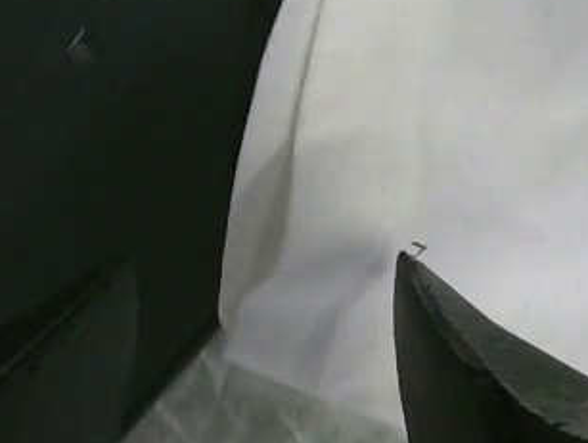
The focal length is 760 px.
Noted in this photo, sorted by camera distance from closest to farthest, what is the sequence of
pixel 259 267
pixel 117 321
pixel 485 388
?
pixel 485 388, pixel 117 321, pixel 259 267

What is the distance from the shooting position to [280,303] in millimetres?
180

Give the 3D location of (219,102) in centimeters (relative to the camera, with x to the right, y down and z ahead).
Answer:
(-1.6, -2.5, 15.8)

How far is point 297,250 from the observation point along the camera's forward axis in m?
0.17

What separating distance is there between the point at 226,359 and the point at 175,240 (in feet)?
0.11

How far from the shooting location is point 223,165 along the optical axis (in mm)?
164

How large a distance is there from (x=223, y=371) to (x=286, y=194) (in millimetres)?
49

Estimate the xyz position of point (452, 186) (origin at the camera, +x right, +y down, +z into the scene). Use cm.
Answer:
(3.6, -0.8, 17.1)

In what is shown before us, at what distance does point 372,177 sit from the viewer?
0.552 ft

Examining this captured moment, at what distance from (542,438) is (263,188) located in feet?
0.35

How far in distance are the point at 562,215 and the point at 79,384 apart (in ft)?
0.38

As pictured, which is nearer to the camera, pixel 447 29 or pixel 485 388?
pixel 485 388

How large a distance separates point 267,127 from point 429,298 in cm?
5.8

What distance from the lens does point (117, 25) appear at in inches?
5.89

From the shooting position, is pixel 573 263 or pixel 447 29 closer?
pixel 447 29

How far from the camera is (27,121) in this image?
0.16m

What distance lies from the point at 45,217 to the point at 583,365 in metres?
0.13

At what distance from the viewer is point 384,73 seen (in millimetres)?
157

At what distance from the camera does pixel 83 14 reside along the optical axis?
148mm

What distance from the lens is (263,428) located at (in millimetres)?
194

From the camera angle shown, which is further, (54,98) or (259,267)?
(259,267)

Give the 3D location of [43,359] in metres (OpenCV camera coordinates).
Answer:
(-0.032, 0.017, 0.095)

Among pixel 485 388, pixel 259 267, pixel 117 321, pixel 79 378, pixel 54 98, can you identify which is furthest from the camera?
pixel 259 267
